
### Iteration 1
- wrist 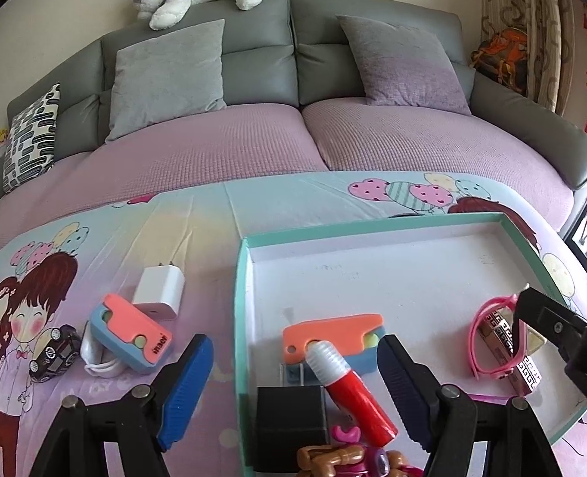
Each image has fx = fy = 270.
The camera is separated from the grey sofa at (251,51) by 76.5 centimetres.
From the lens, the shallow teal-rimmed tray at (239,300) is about 18.4 centimetres away.
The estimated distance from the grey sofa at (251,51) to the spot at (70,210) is 77.0 centimetres.

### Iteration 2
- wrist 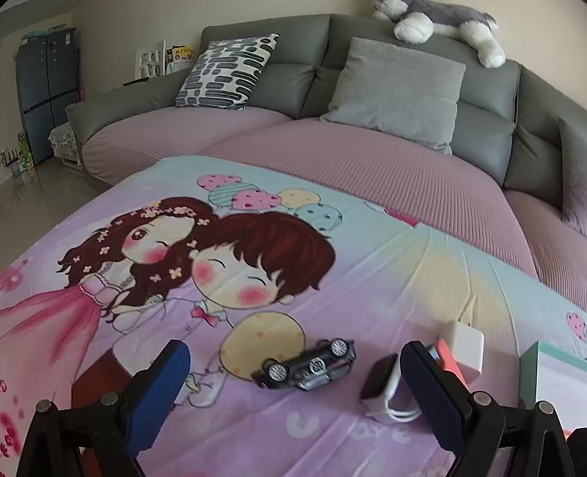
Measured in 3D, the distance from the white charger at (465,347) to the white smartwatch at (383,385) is 8.4 centimetres.
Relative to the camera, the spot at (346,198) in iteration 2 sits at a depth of 37.9 centimetres.

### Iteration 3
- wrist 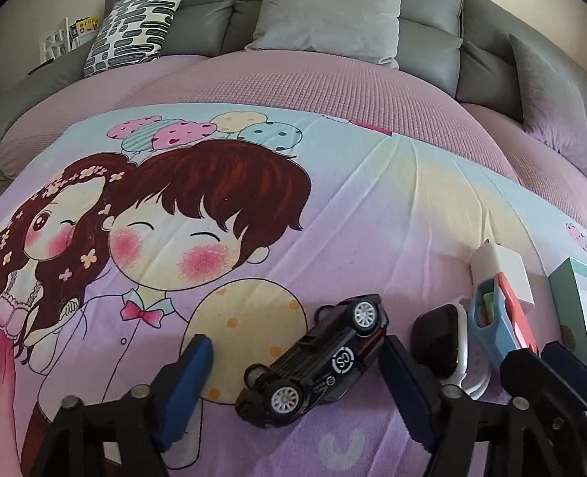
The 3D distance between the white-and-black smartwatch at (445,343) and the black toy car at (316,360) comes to 6.1 centimetres.
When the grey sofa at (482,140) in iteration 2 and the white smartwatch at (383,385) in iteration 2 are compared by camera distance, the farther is the grey sofa.

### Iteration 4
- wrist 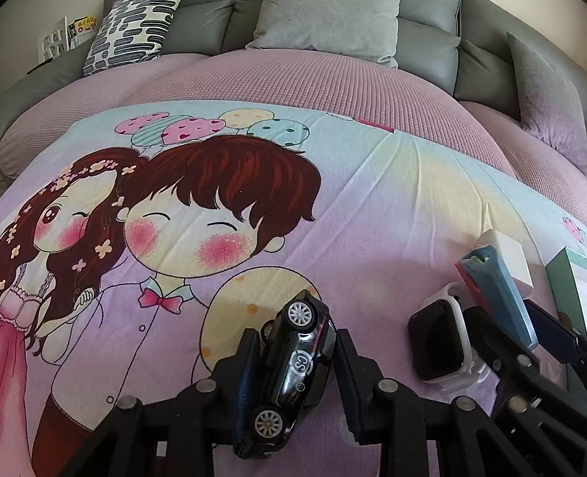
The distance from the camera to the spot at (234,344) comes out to 11.7 centimetres.
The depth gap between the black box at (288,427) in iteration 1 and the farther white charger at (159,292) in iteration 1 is 8.5 centimetres.
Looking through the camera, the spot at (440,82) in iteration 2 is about 63.4 centimetres away.

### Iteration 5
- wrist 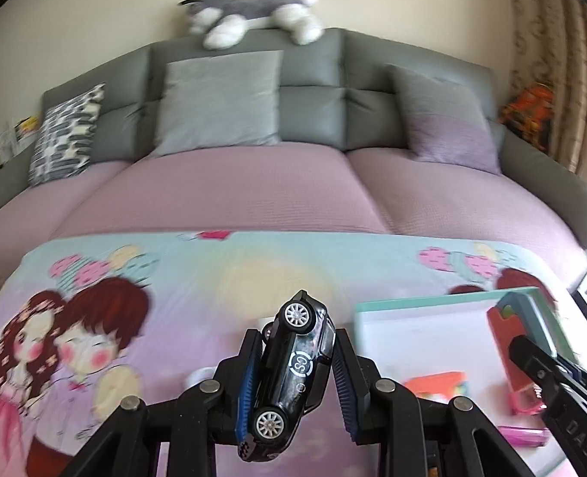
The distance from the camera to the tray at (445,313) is 26.3 centimetres.
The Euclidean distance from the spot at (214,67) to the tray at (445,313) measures 92.2 centimetres.

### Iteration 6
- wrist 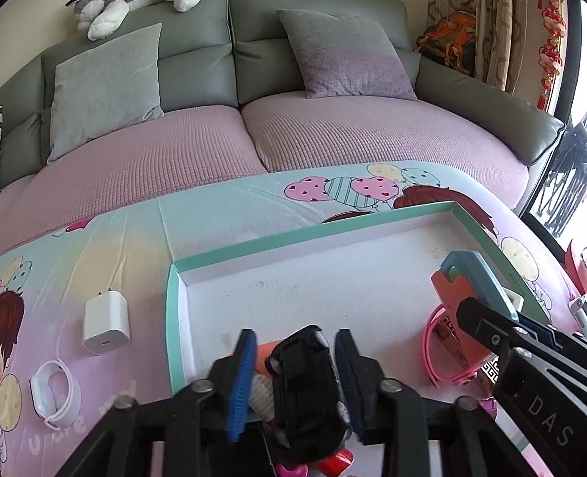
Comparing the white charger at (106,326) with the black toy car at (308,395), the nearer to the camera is the black toy car.
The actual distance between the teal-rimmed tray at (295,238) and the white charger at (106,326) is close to 17.2 centimetres.
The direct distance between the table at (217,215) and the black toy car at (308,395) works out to 23.3 centimetres.
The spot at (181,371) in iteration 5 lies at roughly 21.1 centimetres from the camera.
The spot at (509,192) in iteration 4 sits 23.2 centimetres from the camera.
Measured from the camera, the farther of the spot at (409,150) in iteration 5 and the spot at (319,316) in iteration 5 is the spot at (409,150) in iteration 5.
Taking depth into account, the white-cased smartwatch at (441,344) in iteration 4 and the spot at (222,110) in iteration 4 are 30.0 centimetres apart.
